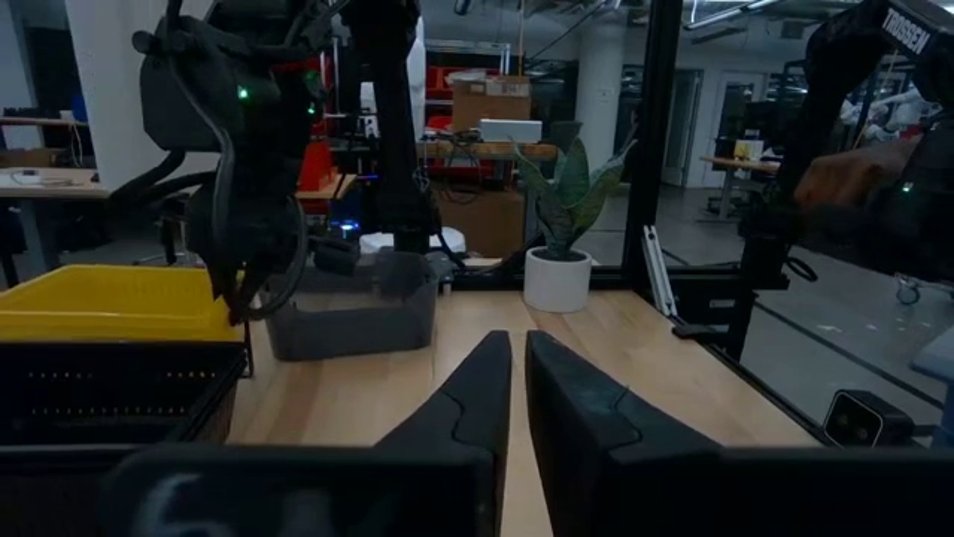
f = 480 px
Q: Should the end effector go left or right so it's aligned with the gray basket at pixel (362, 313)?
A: left
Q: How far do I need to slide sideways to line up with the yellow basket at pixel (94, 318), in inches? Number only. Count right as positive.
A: -11.4
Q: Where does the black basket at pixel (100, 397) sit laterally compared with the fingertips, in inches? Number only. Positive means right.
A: -11.7
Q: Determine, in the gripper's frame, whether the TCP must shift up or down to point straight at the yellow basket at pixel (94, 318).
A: down
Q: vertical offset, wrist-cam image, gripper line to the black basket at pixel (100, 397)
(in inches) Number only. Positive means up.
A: -6.1
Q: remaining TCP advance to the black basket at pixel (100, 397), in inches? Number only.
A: 8.1
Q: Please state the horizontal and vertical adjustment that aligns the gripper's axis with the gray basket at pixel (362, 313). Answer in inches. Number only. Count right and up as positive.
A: -5.6, -6.6
